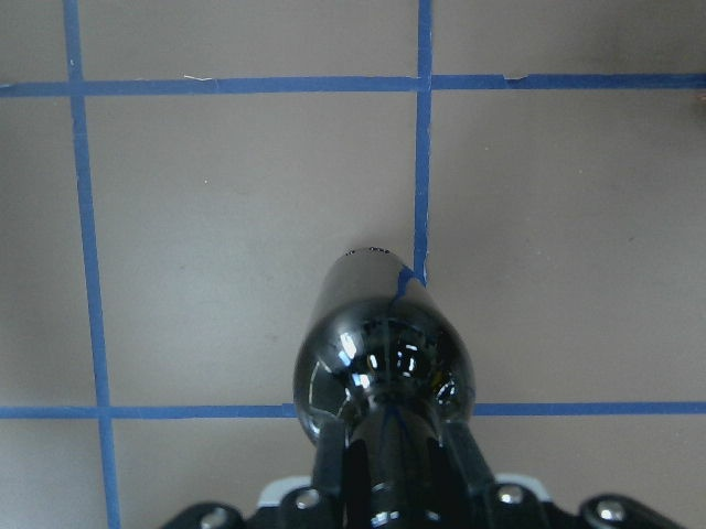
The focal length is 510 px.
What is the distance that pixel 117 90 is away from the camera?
1.157 ft

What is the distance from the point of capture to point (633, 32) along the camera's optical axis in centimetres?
34.5

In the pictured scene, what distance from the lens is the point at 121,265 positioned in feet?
1.225

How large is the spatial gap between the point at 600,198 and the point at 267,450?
1.024 ft

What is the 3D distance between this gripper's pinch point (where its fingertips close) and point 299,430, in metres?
0.252

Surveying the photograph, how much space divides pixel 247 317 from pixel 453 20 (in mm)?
255

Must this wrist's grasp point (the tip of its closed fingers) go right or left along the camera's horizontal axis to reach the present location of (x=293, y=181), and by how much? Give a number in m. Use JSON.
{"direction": "left", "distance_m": 0.057}

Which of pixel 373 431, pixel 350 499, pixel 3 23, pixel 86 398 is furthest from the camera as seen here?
pixel 86 398

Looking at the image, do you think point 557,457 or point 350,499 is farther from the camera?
point 557,457

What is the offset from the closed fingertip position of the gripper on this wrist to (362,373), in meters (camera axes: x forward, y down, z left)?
(0.023, -0.020, 0.010)

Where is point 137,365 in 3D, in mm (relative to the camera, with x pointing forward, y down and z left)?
(386, 79, 168)

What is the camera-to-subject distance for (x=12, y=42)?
347mm

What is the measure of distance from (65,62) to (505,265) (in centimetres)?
34.0

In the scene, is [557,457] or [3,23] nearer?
[3,23]

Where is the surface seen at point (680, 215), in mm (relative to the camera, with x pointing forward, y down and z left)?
(366, -33, -231)

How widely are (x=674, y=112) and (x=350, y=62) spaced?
0.749ft

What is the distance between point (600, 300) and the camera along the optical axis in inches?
14.81

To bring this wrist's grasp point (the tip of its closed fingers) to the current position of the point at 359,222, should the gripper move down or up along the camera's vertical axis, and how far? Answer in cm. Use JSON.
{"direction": "up", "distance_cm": 8.8}

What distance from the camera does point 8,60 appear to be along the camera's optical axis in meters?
0.349

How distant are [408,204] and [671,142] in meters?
0.189

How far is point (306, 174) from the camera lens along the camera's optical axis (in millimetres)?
362

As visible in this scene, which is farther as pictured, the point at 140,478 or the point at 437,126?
the point at 140,478

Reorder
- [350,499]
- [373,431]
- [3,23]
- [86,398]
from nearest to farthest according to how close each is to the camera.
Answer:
[350,499] → [373,431] → [3,23] → [86,398]

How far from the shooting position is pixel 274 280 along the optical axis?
1.228 ft

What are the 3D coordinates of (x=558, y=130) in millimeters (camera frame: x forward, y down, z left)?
(356, -91, -139)

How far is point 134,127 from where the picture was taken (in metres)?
0.357

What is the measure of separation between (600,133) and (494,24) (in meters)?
0.106
